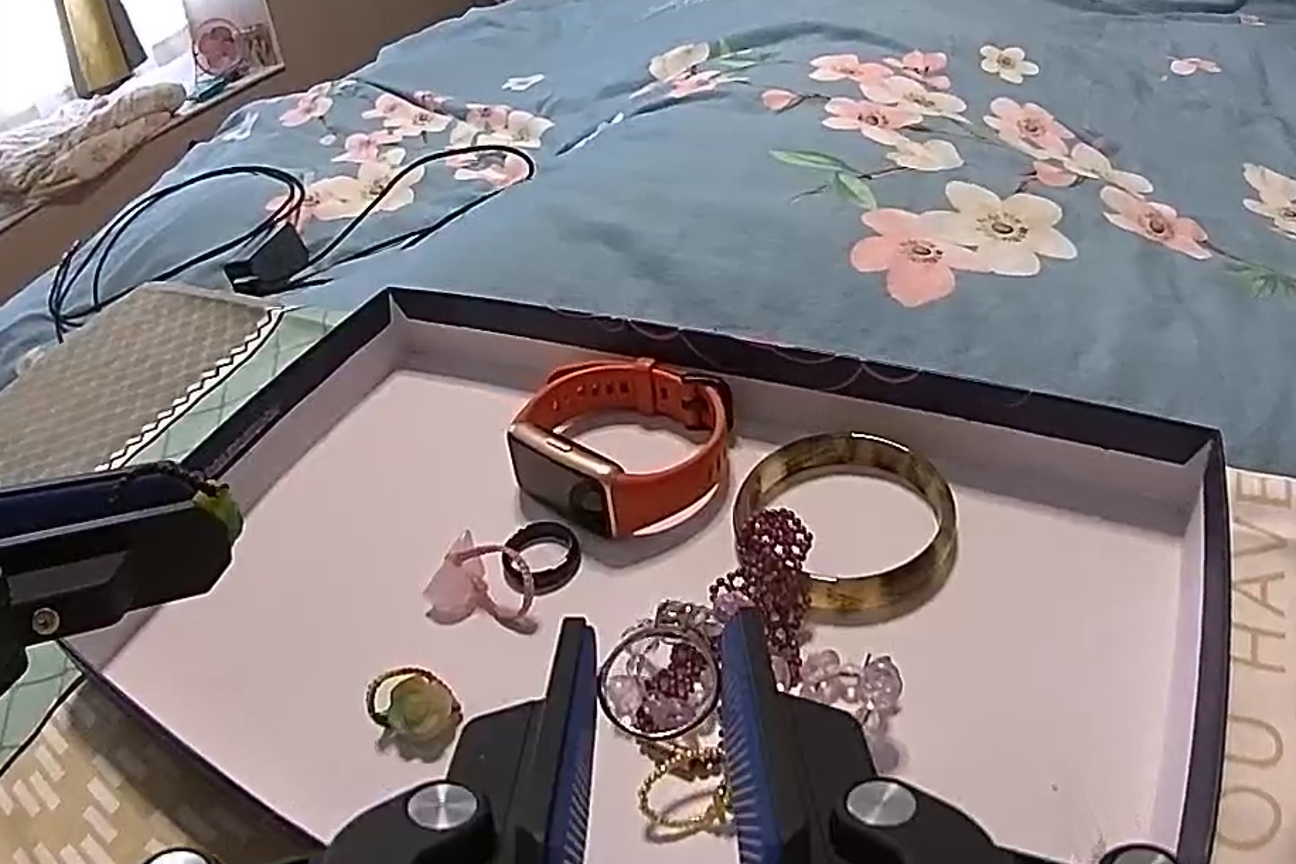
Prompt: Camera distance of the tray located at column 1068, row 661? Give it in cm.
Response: 19.5 cm

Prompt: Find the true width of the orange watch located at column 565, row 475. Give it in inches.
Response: 2.5 in

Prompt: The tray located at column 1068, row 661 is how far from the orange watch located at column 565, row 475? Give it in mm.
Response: 146 mm

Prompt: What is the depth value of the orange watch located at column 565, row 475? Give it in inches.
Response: 9.7 in

